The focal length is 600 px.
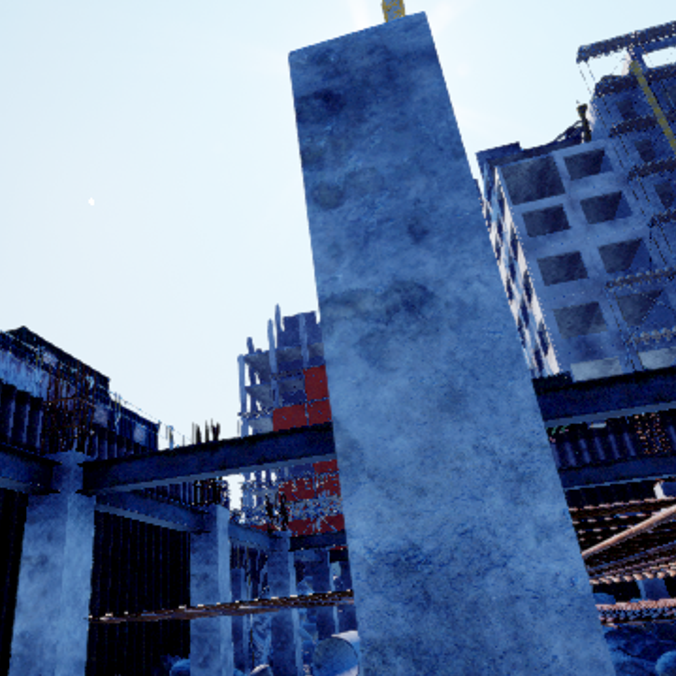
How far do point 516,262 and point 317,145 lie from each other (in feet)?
155

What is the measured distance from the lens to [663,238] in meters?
42.4

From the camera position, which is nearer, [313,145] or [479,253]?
[479,253]

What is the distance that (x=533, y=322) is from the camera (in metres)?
45.9

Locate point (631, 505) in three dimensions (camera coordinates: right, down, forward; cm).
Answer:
(96, 54, 212)

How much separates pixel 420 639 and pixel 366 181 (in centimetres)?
150

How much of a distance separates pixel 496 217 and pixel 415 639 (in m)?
53.9

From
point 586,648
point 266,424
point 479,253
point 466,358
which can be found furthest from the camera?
point 266,424

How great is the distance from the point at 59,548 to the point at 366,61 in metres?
7.01

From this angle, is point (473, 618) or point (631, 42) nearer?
point (473, 618)

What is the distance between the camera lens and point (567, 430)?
23.6 metres

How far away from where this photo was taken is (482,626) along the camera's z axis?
64.3 inches

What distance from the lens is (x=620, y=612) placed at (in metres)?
8.27

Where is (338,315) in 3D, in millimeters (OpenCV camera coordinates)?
(-8, -83, 2053)

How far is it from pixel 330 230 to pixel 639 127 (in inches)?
1992

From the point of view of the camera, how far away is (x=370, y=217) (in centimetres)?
218

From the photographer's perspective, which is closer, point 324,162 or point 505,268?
point 324,162

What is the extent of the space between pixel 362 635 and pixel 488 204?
5683 cm

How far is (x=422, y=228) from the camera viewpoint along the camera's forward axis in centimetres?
211

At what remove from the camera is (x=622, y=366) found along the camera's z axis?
1566 inches

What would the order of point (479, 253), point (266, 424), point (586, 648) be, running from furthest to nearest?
point (266, 424) → point (479, 253) → point (586, 648)

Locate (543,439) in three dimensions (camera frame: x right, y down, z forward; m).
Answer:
(0.57, 0.28, 1.78)

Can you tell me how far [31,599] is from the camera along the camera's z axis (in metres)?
7.07
